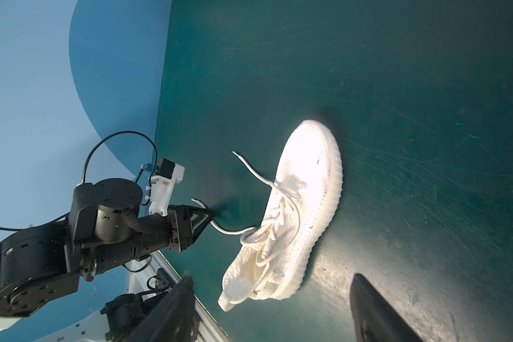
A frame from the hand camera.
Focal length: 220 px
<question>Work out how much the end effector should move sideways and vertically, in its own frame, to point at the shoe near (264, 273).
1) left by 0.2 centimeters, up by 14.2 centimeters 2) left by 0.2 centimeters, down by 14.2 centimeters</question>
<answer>2</answer>
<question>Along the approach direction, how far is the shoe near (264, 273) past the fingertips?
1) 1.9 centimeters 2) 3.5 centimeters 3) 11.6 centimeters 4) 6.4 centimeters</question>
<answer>3</answer>
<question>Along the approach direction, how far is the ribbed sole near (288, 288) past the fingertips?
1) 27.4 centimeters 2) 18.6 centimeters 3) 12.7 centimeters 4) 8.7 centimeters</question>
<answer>3</answer>
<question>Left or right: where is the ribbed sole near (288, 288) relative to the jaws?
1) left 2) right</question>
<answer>2</answer>
